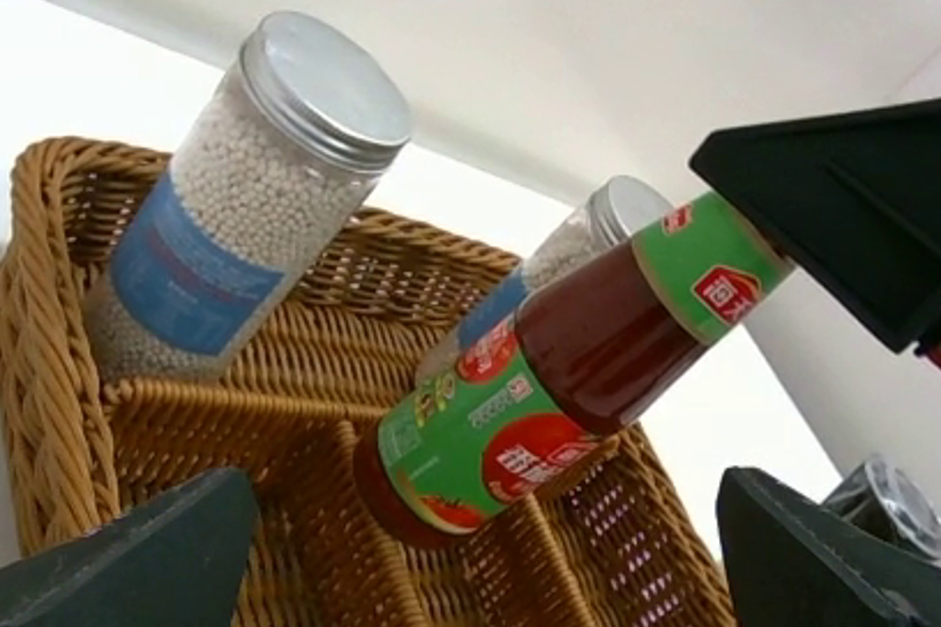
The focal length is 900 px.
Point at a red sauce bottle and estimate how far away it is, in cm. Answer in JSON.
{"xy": [573, 376], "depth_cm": 25.5}
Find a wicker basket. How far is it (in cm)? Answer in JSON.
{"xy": [54, 330], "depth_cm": 27.5}
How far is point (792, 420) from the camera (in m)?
0.803
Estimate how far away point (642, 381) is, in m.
0.257
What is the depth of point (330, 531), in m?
0.332
